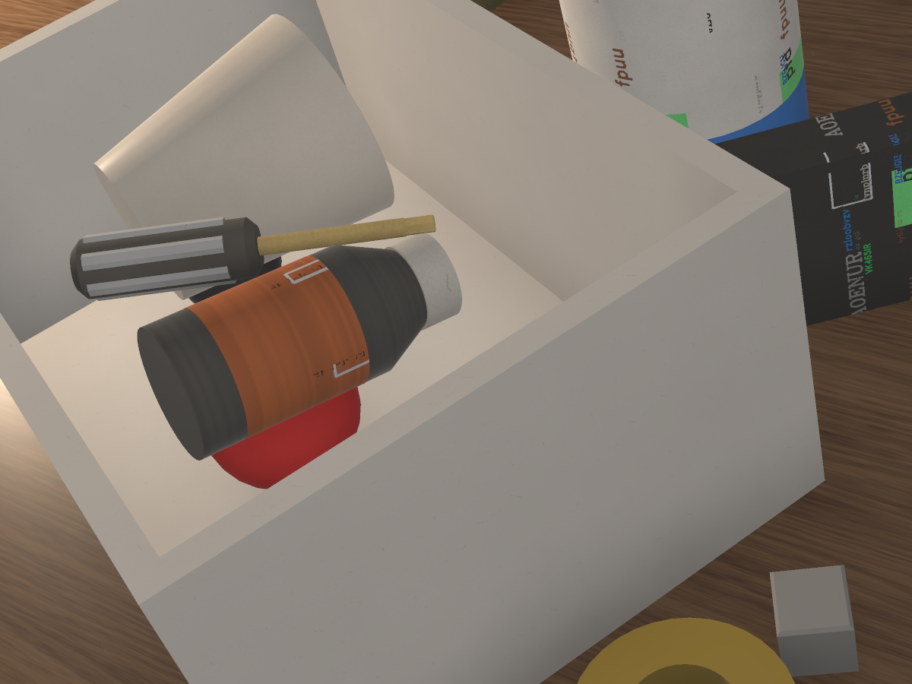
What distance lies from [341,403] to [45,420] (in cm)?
12.2

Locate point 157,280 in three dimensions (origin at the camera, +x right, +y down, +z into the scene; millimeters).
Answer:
(-98, -20, 483)

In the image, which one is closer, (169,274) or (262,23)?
(169,274)

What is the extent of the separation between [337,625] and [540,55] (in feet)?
0.649

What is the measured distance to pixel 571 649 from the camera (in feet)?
1.459

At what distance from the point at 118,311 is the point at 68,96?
9.6 centimetres

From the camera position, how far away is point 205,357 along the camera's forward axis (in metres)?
0.439

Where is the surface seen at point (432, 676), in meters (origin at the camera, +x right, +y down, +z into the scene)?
(-0.007, 0.094, 0.415)

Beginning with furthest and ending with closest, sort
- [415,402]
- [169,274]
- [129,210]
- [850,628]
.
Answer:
[129,210] → [169,274] → [850,628] → [415,402]

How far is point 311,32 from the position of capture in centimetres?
63.1

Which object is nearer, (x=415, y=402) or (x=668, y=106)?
(x=415, y=402)

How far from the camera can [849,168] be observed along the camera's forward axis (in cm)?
48.1

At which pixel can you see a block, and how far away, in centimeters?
(814,621), 41.1 centimeters

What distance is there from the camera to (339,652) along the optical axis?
1.278 ft

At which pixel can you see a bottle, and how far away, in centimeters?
(293, 338), 44.9 centimeters

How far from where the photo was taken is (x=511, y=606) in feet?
1.374

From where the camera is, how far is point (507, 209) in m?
0.562

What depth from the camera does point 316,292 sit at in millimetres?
456

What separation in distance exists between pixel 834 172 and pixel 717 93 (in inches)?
2.92
